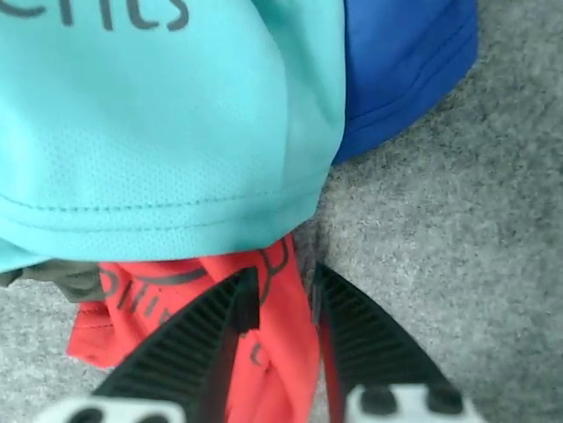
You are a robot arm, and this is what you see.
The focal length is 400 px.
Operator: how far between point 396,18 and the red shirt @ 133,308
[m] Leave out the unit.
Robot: 0.137
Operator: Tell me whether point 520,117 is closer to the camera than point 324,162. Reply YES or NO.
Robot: NO.
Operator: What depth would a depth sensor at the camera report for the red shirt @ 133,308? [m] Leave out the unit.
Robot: 0.149
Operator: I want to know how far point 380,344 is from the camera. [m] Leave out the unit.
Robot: 0.093
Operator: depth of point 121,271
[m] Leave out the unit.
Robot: 0.140
